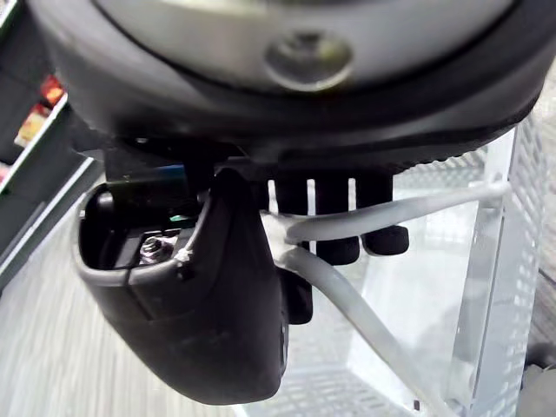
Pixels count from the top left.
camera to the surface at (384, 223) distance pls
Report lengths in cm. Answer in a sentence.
The surface at (384, 223) lies at roughly 10.7 centimetres from the camera.

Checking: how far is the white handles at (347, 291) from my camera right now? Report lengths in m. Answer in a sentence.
The white handles at (347, 291) appears at a camera distance of 0.101 metres.

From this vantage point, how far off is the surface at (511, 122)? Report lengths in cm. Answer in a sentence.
Along the camera's viewing axis, the surface at (511, 122) is 6.6 centimetres out.

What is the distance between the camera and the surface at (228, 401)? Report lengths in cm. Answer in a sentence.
The z-distance from the camera to the surface at (228, 401) is 7.4 centimetres.

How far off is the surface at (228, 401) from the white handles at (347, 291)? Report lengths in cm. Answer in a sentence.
Between the white handles at (347, 291) and the surface at (228, 401), the distance is 5.4 centimetres.

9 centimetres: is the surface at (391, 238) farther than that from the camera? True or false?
true

